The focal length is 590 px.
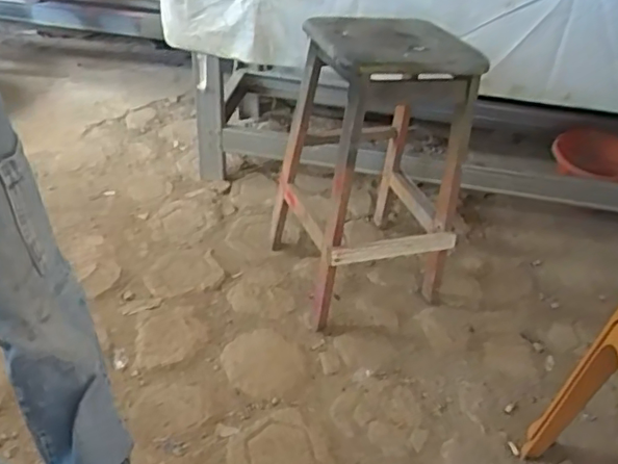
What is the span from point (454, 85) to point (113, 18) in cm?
119.7

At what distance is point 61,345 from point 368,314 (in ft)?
2.589

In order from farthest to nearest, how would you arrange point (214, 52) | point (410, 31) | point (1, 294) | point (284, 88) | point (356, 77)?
point (284, 88) → point (214, 52) → point (410, 31) → point (356, 77) → point (1, 294)

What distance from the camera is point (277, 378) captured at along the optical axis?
3.854 feet

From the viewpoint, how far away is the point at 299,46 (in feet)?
4.595

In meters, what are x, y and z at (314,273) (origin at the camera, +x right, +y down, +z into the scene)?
(0.014, 0.098, 1.407)

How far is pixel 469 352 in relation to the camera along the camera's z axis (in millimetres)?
1284

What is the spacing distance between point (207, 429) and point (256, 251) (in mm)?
513

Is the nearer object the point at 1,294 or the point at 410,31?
the point at 1,294

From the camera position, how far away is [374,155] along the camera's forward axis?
150.9 centimetres

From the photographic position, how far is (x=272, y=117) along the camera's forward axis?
1.947 m

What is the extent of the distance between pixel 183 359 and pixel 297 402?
250 millimetres

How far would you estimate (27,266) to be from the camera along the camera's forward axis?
62.6 cm

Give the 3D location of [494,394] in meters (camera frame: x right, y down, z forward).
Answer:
(0.371, 0.325, 1.178)

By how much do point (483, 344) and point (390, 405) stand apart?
263 mm

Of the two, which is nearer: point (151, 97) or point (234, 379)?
point (234, 379)

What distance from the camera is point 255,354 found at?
4.012 feet

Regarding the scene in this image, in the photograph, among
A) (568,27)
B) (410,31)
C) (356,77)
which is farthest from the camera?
(568,27)

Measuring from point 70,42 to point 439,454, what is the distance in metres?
2.195

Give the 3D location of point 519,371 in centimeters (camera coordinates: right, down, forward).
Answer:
(42.8, 28.4, 119.9)

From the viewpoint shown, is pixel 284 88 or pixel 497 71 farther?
pixel 284 88

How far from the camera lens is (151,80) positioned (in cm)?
219.6

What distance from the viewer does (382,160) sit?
148.8cm
